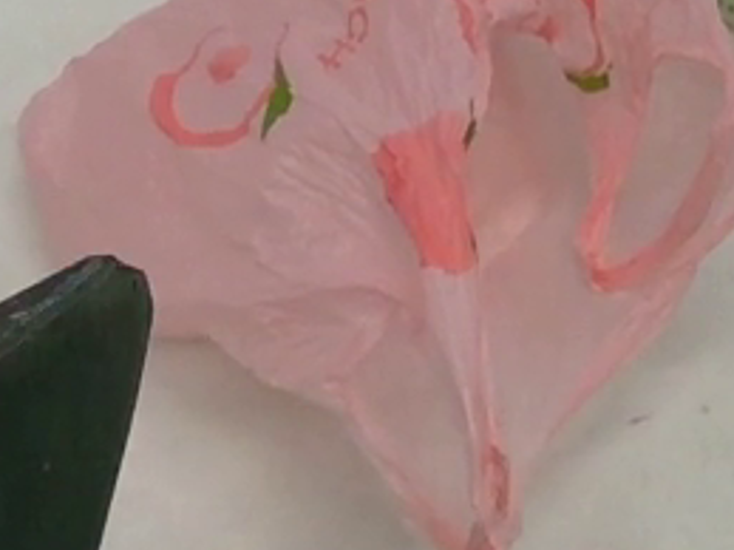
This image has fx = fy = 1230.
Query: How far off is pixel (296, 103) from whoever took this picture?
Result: About 50.2cm.
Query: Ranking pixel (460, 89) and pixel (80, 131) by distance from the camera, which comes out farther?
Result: That would be pixel (80, 131).
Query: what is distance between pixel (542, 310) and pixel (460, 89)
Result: About 16.9cm.
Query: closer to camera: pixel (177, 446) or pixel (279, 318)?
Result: Closer: pixel (279, 318)
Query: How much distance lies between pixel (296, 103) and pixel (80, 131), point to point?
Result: I'd say 12.5cm.
